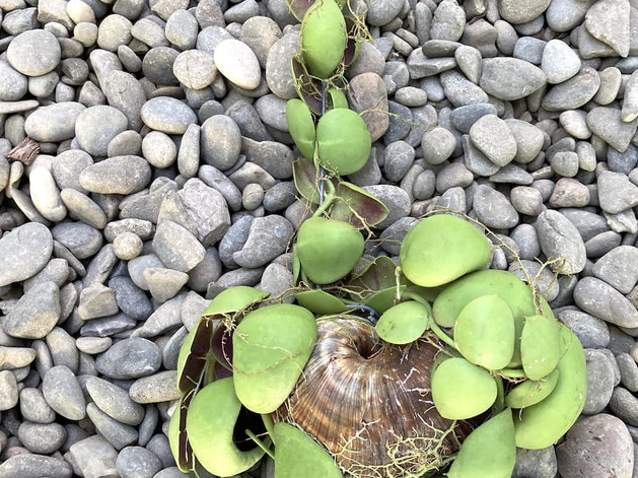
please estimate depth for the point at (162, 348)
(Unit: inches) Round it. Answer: Looks like 26 inches.
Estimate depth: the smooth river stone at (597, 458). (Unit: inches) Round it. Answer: 24 inches.
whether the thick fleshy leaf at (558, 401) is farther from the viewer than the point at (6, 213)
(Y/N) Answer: N
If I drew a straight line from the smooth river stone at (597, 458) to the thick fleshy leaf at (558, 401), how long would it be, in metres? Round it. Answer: Around 0.07 metres, point to point.
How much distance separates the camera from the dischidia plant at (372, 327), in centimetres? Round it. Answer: 61 centimetres or so.
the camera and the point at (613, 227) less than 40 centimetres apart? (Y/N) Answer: N
